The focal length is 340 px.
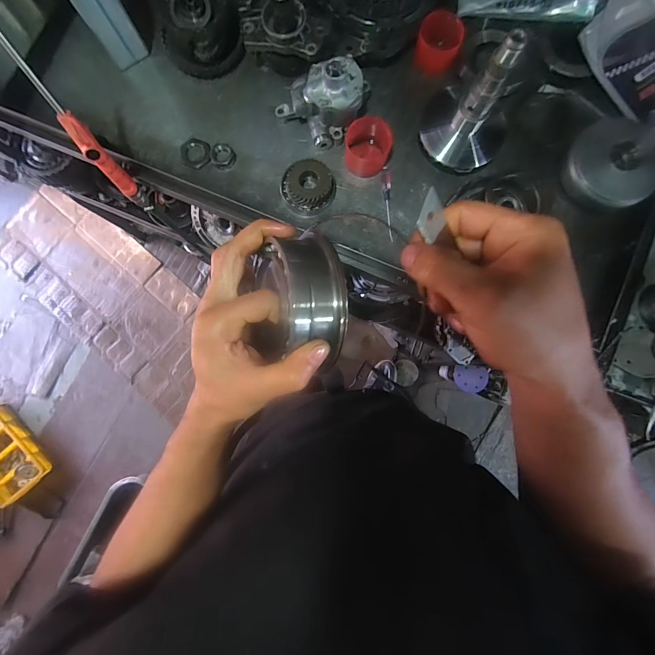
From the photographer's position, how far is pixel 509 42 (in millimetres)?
373

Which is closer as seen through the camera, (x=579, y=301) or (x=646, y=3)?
(x=579, y=301)

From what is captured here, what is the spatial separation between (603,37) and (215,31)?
22.54 inches

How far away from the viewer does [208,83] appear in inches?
21.73

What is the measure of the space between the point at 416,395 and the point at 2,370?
63.95 inches

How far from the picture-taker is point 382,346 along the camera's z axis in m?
1.335

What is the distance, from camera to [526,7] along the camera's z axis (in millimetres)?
501

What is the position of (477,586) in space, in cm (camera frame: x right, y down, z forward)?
(13.4, 23.3, 30.5)

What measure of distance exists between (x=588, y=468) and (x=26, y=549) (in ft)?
6.356

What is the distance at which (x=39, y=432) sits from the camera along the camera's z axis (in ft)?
4.327

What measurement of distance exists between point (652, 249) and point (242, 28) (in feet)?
2.407

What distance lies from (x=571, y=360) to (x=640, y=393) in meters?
0.527

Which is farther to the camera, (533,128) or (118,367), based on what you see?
(118,367)

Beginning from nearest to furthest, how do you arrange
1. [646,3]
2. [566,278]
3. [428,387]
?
1. [566,278]
2. [646,3]
3. [428,387]

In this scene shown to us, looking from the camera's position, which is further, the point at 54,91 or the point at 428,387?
the point at 428,387

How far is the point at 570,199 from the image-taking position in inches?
21.09

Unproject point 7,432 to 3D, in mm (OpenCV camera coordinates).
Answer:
(-1221, 401, 1296)

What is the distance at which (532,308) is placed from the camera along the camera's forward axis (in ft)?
0.565

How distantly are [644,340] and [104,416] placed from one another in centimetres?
163.5

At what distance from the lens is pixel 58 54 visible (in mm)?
540

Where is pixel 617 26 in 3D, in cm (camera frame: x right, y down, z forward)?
(41.2, -42.7, 48.3)

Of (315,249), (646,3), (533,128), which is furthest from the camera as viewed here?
(533,128)

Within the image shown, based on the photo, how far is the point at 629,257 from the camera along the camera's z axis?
509 millimetres
